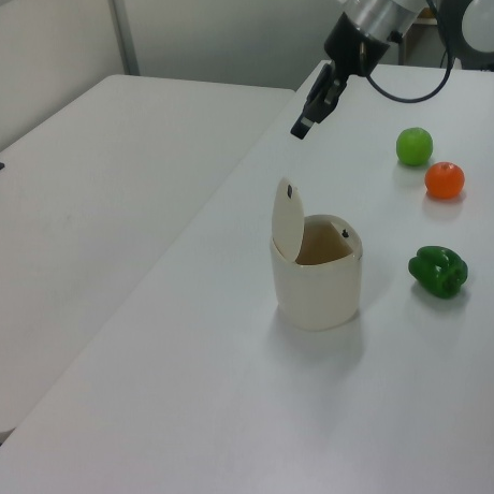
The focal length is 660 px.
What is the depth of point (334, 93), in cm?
85.7
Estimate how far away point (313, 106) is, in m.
0.857
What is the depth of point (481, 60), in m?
0.732
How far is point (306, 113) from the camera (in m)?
0.879
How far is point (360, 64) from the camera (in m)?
0.832
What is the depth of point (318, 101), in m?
0.839
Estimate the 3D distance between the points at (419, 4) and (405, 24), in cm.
2.7
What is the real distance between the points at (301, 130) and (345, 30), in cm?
15.7
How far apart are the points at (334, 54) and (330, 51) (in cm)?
0.8
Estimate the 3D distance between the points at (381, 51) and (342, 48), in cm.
5.0
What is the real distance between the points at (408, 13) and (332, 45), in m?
0.103
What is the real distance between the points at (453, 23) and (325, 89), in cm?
19.9
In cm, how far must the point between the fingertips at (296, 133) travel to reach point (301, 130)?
1.8
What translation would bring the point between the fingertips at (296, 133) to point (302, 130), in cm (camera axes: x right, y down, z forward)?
0.7, -0.1, -2.0
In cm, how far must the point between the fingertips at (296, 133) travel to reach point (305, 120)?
3.2
